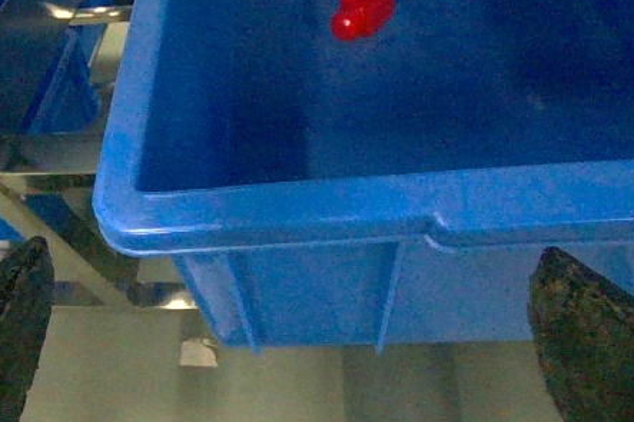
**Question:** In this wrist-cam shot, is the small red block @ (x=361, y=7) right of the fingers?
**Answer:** yes

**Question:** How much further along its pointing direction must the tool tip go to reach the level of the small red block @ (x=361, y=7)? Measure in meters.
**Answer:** 0.404m

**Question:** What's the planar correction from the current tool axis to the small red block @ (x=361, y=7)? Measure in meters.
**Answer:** right 0.094m / down 0.087m

